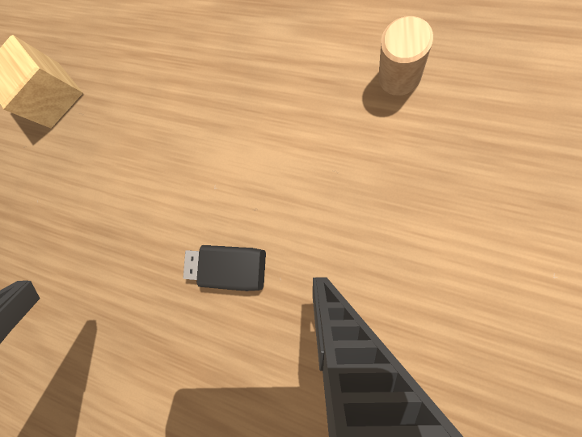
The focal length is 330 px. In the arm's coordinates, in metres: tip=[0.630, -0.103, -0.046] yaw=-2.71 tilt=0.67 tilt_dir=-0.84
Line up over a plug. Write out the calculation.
Plug: pixel (226, 267)
Going straight down, the gripper lands at: (216, 280)
Error right in the image ≈ 0.006 m
Error up in the image ≈ 0.005 m
Image right, in the arm's axes = (cos(yaw), sin(yaw)) = (cos(-2.71), sin(-2.71)) = (-0.908, -0.418)
Image up, in the arm's axes = (-sin(yaw), cos(yaw)) = (0.418, -0.908)
Move = error right × image right + error up × image up = 0.006 × (-0.908, -0.418) + 0.005 × (0.418, -0.908) = (-0.003, -0.007) m
Goal = tip + move = (0.630, -0.103) + (-0.003, -0.007) = (0.627, -0.110) m
Length of the move = √((-0.003)² + (-0.007)²) = 0.008 m
Already lined up (within 0.02 m)? 0.008 < 0.02, so yes
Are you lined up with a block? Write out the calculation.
Block: pixel (34, 84)
Going straight down, the gripper lands at: (216, 280)
Error right in the image ≈ -0.098 m
Error up in the image ≈ 0.102 m
Image right, in the arm's axes = (cos(yaw), sin(yaw)) = (cos(-2.71), sin(-2.71)) = (-0.908, -0.418)
Image up, in the arm's axes = (-sin(yaw), cos(yaw)) = (0.418, -0.908)
Move = error right × image right + error up × image up = -0.098 × (-0.908, -0.418) + 0.102 × (0.418, -0.908) = (0.132, -0.052) m
Goal = tip + move = (0.630, -0.103) + (0.132, -0.052) = (0.762, -0.155) m
Length of the move = √(0.132² + (-0.052)²) = 0.142 m
Lined up (within 0.02 m)? 0.142 ≥ 0.02, so no
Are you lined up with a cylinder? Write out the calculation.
Cylinder: pixel (404, 54)
Going straight down, the gripper lands at: (216, 280)
Error right in the image ≈ 0.088 m
Error up in the image ≈ 0.087 m
Image right, in the arm's axes = (cos(yaw), sin(yaw)) = (cos(-2.71), sin(-2.71)) = (-0.908, -0.418)
Image up, in the arm's axes = (-sin(yaw), cos(yaw)) = (0.418, -0.908)
Move = error right × image right + error up × image up = 0.088 × (-0.908, -0.418) + 0.087 × (0.418, -0.908) = (-0.044, -0.116) m
Goal = tip + move = (0.630, -0.103) + (-0.044, -0.116) = (0.586, -0.219) m
Length of the move = √((-0.044)² + (-0.116)²) = 0.124 m
Lined up (within 0.02 m)? 0.124 ≥ 0.02, so no
